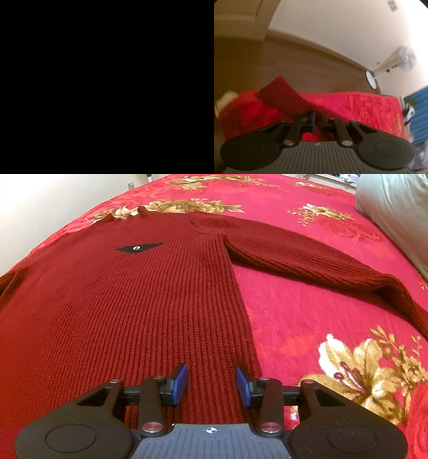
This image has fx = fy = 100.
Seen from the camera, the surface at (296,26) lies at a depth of 31.4 in.
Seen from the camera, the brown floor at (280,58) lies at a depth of 31.7 in.
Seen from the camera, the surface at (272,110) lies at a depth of 5.5 in.
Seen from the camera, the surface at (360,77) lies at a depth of 63.1 in.
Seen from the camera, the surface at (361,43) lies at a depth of 45.2 in.
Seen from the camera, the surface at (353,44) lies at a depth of 45.6 in.
